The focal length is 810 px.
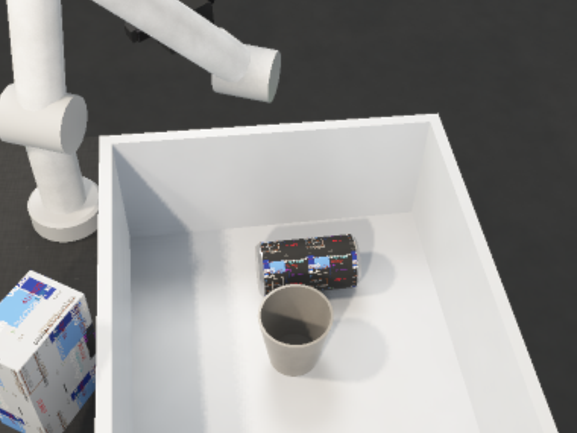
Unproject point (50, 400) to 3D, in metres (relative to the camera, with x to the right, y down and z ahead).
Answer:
(-0.237, 0.184, 0.839)

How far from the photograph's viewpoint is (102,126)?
7.563ft

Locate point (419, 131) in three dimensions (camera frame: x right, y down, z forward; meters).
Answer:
(0.161, -0.104, 0.987)

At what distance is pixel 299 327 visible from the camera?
959 mm

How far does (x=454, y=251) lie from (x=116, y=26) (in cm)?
193.7

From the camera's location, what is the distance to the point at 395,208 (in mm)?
1093

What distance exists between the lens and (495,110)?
7.873 ft

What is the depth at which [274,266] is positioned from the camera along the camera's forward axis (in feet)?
3.15

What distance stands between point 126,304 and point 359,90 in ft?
5.32

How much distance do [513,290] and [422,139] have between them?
107.8 cm

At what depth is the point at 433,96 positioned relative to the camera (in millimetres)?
2432

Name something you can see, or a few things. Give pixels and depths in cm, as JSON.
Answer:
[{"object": "cup", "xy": [295, 325], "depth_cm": 95.8}, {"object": "box", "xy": [37, 356], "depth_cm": 78.3}, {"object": "can", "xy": [308, 263], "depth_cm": 96.5}]

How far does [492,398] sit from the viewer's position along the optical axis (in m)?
0.84

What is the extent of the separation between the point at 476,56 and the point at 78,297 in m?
2.01

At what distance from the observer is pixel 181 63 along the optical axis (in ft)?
8.19
